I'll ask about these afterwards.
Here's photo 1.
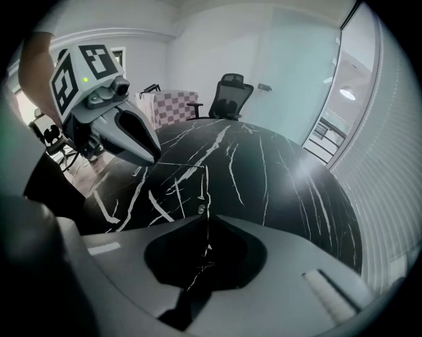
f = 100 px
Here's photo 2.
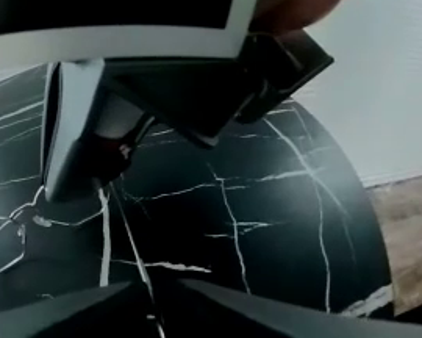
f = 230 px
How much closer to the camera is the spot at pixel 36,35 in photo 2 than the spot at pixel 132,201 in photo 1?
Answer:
4 in
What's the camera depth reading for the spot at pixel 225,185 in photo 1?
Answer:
7 in
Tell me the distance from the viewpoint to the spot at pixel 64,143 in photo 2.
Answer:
4 in
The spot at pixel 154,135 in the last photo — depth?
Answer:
9 in
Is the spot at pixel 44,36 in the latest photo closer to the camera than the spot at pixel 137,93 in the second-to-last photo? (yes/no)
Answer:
yes
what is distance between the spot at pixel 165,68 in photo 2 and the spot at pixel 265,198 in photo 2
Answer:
6 in
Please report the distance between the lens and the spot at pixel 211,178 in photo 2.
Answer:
8 in
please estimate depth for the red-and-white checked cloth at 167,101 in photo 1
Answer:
38 in
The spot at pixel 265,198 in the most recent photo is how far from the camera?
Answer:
7 in
